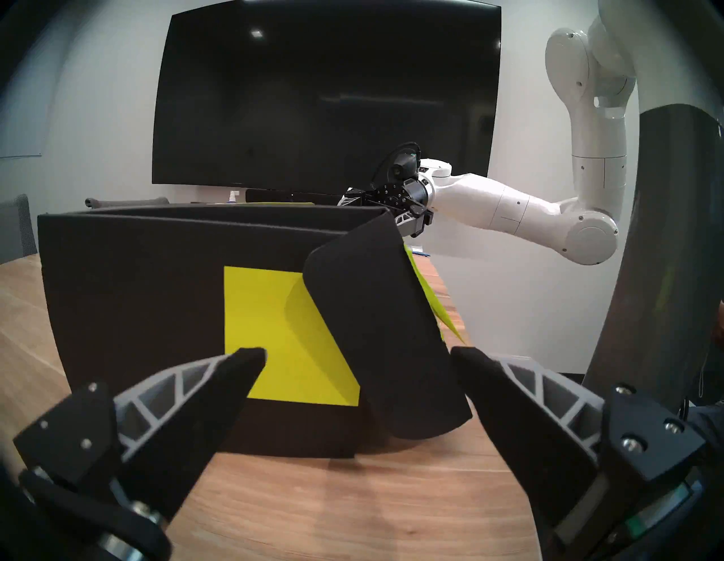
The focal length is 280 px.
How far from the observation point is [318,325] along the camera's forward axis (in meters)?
0.144

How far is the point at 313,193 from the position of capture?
123.6 cm

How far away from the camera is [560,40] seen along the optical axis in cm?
30.3

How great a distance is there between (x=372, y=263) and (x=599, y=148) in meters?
0.468

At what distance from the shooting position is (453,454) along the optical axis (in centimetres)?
19.2

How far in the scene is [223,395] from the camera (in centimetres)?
7.9

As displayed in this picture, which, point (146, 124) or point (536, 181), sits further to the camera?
point (146, 124)

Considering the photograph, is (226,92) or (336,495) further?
(226,92)

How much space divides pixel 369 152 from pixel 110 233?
3.884 feet

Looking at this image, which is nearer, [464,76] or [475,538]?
[475,538]

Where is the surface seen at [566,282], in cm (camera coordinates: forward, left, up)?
(132.1, -106.6, -2.2)

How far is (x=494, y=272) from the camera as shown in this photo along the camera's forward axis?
53.26 inches

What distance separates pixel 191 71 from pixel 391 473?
1.723 m

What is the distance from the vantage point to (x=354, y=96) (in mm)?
1118

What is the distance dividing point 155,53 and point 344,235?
2053 mm

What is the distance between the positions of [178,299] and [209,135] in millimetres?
1423

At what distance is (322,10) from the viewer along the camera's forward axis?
1.029 metres

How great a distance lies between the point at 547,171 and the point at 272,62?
53.34 inches

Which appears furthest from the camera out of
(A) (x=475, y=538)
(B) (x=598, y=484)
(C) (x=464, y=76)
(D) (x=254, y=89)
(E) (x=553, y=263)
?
(E) (x=553, y=263)

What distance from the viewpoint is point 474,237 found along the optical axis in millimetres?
1323

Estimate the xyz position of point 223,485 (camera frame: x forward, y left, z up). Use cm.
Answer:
(14.7, 8.4, -12.8)

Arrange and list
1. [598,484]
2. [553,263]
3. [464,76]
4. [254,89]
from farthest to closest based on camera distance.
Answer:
[553,263], [254,89], [464,76], [598,484]

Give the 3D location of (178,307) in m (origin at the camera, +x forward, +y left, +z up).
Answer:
(0.136, 0.095, -0.016)
